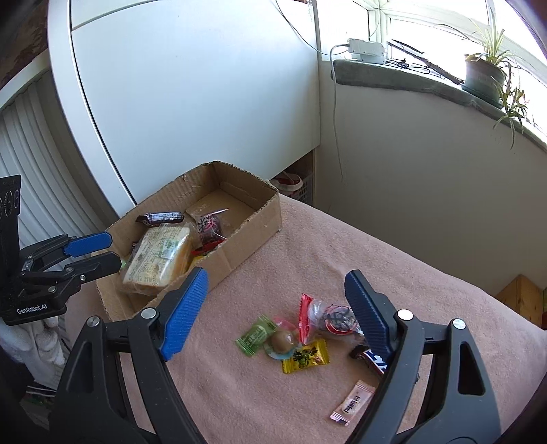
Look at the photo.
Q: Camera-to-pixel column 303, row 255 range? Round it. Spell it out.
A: ten inches
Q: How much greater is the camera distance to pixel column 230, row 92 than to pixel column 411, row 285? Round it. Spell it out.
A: seven inches
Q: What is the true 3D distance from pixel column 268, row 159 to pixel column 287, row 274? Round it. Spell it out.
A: fifteen inches
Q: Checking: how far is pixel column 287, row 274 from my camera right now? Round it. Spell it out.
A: ten inches
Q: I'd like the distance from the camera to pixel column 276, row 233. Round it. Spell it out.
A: twelve inches
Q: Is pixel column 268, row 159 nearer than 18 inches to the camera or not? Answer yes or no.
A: no
